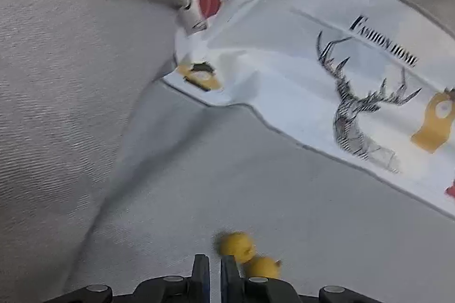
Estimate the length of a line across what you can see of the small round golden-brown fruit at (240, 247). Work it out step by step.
Actual span ≈ 3.1 cm
Edge pixels: (222, 238), (254, 254)
Span in the image = √((254 − 222)² + (254 − 238)²) = 36 px
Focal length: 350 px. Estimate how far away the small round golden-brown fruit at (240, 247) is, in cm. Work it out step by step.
Distance = focal length × actual span / span in the image = 350 × 3.1 / 36 = 30.1 cm
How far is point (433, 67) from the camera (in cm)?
45.4
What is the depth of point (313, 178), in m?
0.40
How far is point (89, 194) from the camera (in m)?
0.19
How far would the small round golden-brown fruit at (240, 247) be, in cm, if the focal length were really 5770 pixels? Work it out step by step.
Distance = focal length × actual span / span in the image = 5770 × 3.1 / 36 = 496.9 cm
